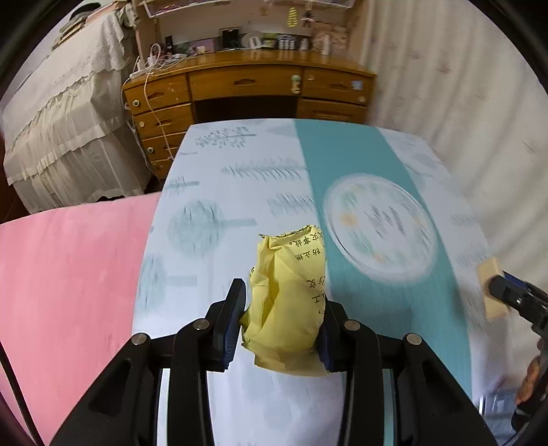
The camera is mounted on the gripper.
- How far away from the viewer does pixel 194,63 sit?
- roughly 68.4 cm
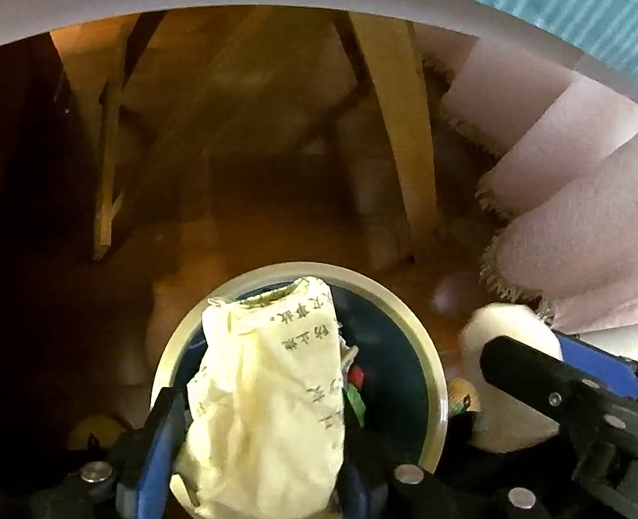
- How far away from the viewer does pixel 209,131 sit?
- roughly 28.9 cm
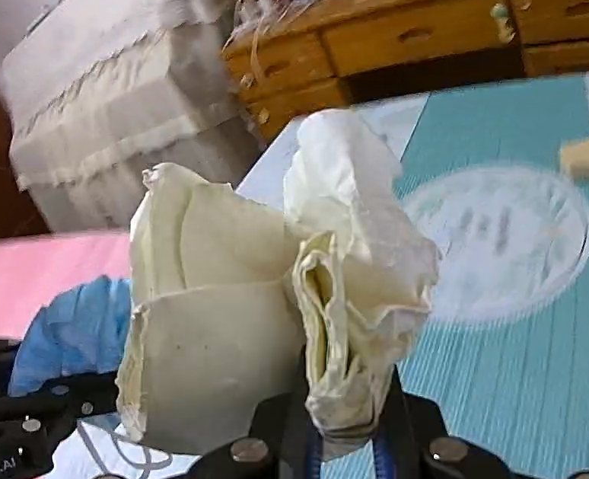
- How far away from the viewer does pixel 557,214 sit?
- roughly 36.0 cm
